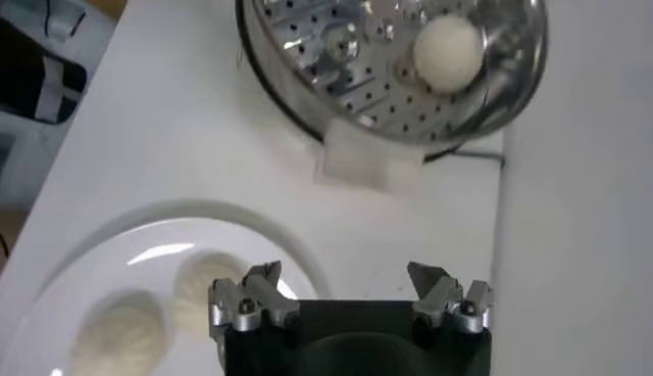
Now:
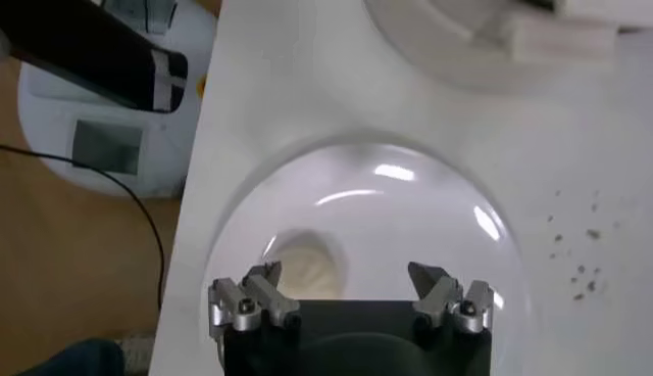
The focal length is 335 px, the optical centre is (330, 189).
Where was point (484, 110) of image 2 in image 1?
[324, 196]
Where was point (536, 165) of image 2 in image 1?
[360, 246]
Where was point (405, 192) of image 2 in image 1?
[242, 260]
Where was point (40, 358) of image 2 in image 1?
out of view
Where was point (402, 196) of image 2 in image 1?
[238, 263]
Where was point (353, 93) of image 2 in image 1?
[212, 166]
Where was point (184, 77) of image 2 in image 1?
[79, 90]
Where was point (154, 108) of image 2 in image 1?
[36, 117]
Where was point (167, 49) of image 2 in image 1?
[65, 58]
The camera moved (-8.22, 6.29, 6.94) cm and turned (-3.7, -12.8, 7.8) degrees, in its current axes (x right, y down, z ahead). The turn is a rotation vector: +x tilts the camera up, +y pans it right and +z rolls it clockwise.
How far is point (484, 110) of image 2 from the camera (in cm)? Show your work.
In image 1: (324, 196)
Lens distortion: small
With the camera's turn undone = (324, 196) rotated by (3.7, 12.8, -7.8) degrees = (399, 170)
Parallax in x = 399 - 484 = -85 px
Pixels from centre = 399 - 330 = 69 px
Depth = (focal length × move right - pixels from centre × move ahead) / parallax = (335 × (-8.22) - 69 × 6.94) / (-85) = (-2753.7 - 478.86) / (-85) = -3232.56 / (-85) = 38.0 cm
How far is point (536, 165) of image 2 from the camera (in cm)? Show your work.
In image 1: (360, 246)
Lens distortion: small
With the camera's turn undone = (360, 246) rotated by (3.7, 12.8, -7.8) degrees = (444, 216)
Parallax in x = 444 - 536 = -92 px
Pixels from centre = 444 - 330 = 114 px
Depth = (focal length × move right - pixels from centre × move ahead) / parallax = (335 × (-8.22) - 114 × 6.94) / (-92) = (-2753.7 - 791.16) / (-92) = -3544.86 / (-92) = 38.5 cm
